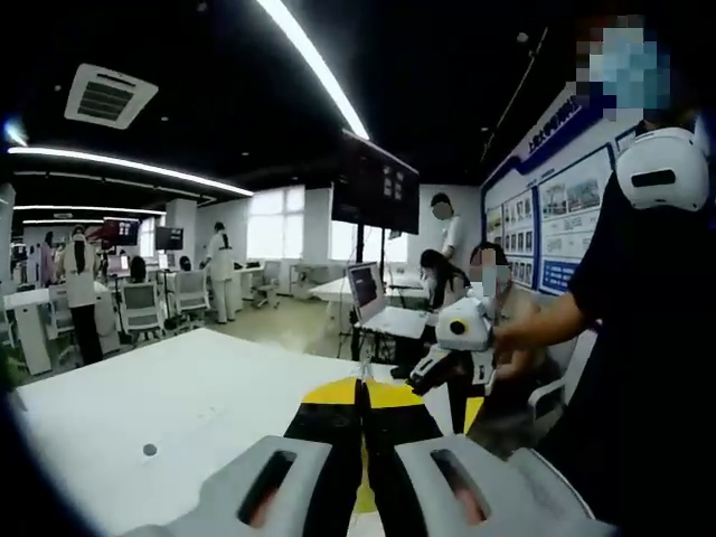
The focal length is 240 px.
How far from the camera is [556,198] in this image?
1474 millimetres

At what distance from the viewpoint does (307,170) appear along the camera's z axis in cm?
437.5

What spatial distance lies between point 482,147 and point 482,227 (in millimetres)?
1607

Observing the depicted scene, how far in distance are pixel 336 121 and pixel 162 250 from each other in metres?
3.061

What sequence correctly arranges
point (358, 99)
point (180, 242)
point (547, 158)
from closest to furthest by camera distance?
point (547, 158) < point (358, 99) < point (180, 242)

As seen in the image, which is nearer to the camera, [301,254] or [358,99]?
[358,99]

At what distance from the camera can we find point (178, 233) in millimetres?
2804

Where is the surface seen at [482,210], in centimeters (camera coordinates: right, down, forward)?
(233.2, -112.2, 406.9)

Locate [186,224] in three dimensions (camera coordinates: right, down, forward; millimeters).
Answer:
(-4708, -1193, 4982)

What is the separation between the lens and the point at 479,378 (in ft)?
0.804

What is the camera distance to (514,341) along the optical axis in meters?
0.310

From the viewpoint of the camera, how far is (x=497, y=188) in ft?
10.244

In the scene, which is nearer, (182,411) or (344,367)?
(182,411)

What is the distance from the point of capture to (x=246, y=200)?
5.371 metres

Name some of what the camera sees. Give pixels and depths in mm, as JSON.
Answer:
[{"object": "laptop", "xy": [375, 302], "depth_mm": 1087}, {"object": "black screen", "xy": [380, 185], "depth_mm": 929}]

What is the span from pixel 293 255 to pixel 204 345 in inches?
174.49

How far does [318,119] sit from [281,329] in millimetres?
2947

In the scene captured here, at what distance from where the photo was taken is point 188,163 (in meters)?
3.216
